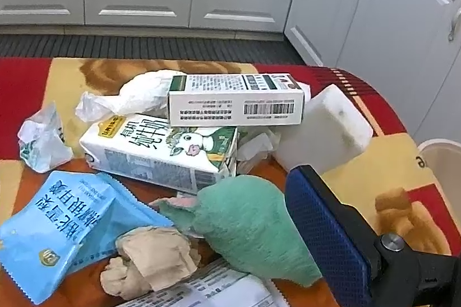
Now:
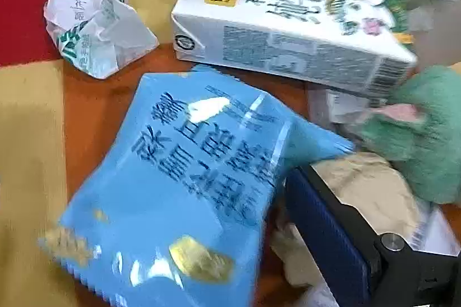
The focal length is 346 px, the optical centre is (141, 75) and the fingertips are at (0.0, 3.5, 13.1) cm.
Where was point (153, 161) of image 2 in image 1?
[43, 211]
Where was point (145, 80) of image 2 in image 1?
[52, 173]
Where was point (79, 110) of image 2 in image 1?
[26, 188]
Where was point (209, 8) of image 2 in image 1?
[98, 138]
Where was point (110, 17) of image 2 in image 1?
[50, 139]
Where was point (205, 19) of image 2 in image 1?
[95, 145]
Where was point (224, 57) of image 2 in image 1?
[110, 168]
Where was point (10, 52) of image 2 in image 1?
out of view
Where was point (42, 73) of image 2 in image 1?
[11, 166]
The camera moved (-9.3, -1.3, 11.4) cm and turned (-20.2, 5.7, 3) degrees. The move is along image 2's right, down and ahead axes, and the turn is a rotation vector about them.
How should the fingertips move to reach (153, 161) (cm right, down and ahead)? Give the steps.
Match in image 1: (43, 211)
Lens distortion: too large to triangulate
Depth ≈ 12.0 cm
Right of the camera = (x − centre x) × depth / focal length = (153 − 141) × 12.0 / 346 = 0.4 cm
Down from the camera = (y − centre y) × depth / focal length = (161 − 75) × 12.0 / 346 = 3.0 cm
Offset = (right, down, depth) − fingertips = (0.4, 3.0, 12.0) − (0.0, 3.5, 13.1) = (0.4, -0.5, -1.1) cm
Would the fingertips close on that exact spot? yes
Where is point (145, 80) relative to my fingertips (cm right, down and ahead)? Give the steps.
Match in image 1: (52, 173)
Lens distortion: small
With the camera's turn undone = (52, 173) rotated by (20.2, -5.7, -3) degrees = (20, 55)
Disparity in x = 20 − 145 = -125 px
Pixels from centre = 20 − 141 = -121 px
Depth = (focal length × move right − pixels from centre × move ahead) / disparity = (346 × (-9.3) − (-121) × 11.4) / (-125) = (-3217.8 − (-1379.4)) / (-125) = -1838.4 / (-125) = 14.7 cm
Right of the camera = (x − centre x) × depth / focal length = (145 − 141) × 14.7 / 346 = 0.2 cm
Down from the camera = (y − centre y) × depth / focal length = (80 − 75) × 14.7 / 346 = 0.2 cm
Offset = (right, down, depth) − fingertips = (0.2, 0.2, 14.7) − (0.0, 3.5, 13.1) = (0.2, -3.3, 1.6) cm
Would the fingertips close on that exact spot? no
